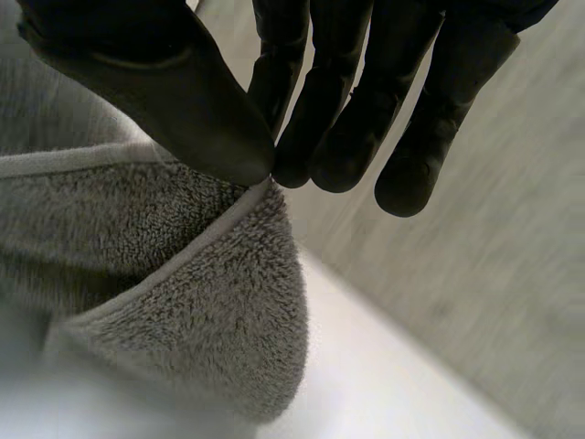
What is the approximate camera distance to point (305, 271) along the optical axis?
1.953 feet

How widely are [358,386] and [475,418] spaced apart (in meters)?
0.20

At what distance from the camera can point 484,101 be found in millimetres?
537

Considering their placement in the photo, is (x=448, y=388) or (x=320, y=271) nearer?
(x=448, y=388)

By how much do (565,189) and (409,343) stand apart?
0.31 metres

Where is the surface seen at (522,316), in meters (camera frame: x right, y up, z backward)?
(0.333, -0.143, -0.510)

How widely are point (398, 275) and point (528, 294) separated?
0.603 feet

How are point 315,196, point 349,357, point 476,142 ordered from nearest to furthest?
point 349,357 → point 476,142 → point 315,196

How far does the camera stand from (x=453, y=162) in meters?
0.56

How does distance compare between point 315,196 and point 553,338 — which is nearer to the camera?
point 553,338

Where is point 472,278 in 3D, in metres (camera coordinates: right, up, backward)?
(0.277, -0.094, -0.542)

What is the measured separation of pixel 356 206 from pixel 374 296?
15.8cm

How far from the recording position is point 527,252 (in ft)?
1.67

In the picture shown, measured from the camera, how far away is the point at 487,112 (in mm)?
535

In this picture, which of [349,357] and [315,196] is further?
[315,196]

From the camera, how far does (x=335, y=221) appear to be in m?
0.65

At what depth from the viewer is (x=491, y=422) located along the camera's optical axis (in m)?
0.48

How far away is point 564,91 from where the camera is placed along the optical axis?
0.49m

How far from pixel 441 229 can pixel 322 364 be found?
30.1 cm

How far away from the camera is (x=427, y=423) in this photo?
402mm

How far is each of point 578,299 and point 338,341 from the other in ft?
1.08

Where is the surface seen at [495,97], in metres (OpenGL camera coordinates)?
(0.307, 0.177, -0.530)

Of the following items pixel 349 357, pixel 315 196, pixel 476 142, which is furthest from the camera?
pixel 315 196
